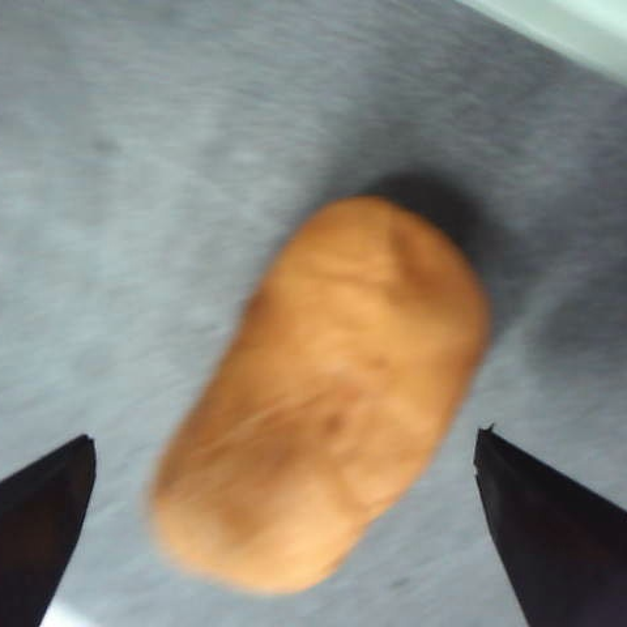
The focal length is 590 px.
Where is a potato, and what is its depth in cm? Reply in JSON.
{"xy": [320, 392], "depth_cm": 11.7}
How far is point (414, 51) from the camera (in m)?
0.140
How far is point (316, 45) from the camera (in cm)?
14.4
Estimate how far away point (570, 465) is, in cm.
15.3
